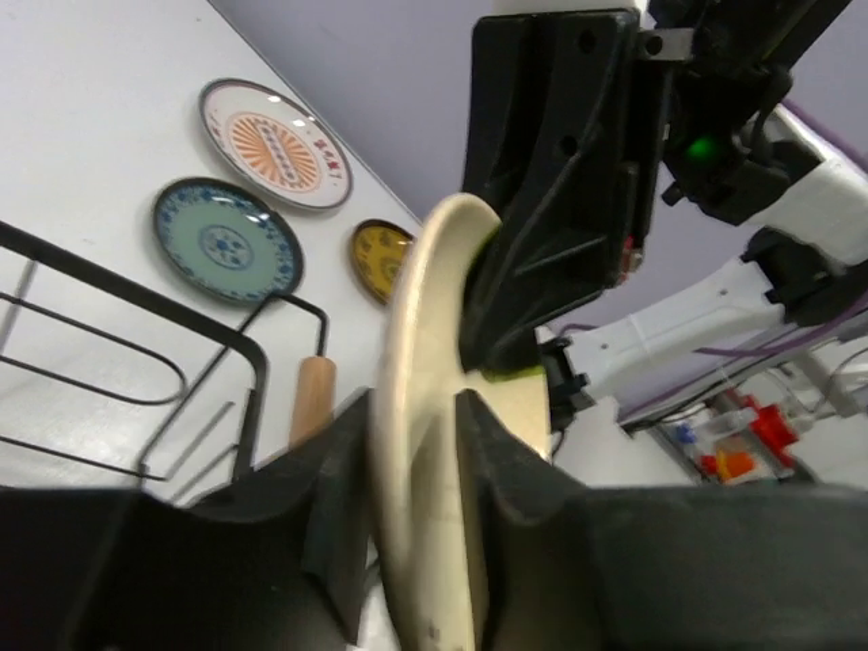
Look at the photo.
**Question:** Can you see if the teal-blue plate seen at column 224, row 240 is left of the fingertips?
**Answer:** yes

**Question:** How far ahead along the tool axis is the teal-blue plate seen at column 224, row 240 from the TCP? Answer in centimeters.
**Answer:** Close to 31.3 centimeters.

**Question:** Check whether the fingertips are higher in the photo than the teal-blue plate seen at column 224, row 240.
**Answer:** No.

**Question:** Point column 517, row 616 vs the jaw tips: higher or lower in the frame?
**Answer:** In the frame, point column 517, row 616 appears lower than the jaw tips.

